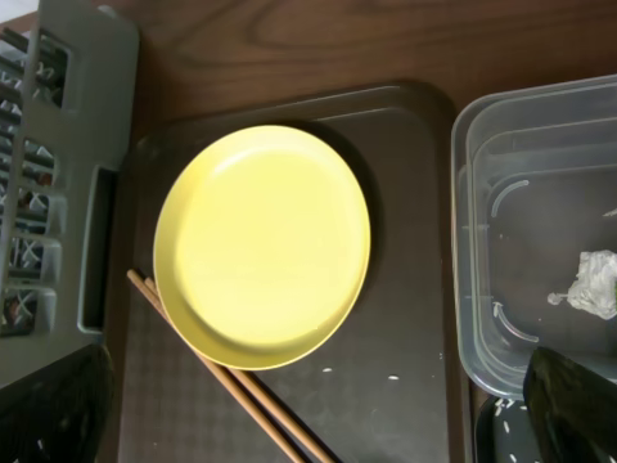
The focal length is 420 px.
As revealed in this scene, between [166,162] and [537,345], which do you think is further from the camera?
[166,162]

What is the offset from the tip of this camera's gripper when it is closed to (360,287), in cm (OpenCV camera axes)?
(3.5, 0.4, 18.9)

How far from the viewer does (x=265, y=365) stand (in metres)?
0.30

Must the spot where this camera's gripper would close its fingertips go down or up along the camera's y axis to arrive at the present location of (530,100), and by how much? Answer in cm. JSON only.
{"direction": "up", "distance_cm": 9.2}

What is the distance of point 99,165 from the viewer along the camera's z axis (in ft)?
1.26

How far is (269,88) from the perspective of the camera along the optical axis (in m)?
0.36

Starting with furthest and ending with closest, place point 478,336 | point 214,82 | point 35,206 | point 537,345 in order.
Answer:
1. point 214,82
2. point 35,206
3. point 537,345
4. point 478,336

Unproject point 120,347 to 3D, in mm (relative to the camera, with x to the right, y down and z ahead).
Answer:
(-167, 103, 372)

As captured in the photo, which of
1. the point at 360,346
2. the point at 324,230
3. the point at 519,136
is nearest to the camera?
the point at 519,136

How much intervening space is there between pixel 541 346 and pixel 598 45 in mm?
198

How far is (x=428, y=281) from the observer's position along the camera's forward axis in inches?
11.07

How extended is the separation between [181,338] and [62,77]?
247 mm

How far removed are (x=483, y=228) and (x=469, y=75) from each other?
11.4 centimetres

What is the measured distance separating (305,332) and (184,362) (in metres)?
0.11

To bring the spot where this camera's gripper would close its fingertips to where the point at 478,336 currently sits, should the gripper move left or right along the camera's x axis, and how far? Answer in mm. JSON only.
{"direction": "right", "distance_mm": 71}

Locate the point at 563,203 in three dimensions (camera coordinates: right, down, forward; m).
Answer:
(0.158, -0.017, 0.255)

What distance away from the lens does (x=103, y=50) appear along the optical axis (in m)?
0.40

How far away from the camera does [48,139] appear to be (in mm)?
342

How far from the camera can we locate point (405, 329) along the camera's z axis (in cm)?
28.2

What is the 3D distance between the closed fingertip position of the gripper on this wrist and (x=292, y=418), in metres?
0.23

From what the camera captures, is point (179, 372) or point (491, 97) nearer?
point (491, 97)

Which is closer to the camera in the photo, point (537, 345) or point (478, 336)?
point (478, 336)

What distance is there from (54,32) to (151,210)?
0.17 m

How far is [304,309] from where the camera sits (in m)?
0.31

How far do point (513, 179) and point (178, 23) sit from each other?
353 mm

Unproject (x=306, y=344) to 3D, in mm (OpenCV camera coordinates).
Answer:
(-1, 80, 297)

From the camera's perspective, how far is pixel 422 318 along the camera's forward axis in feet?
0.91
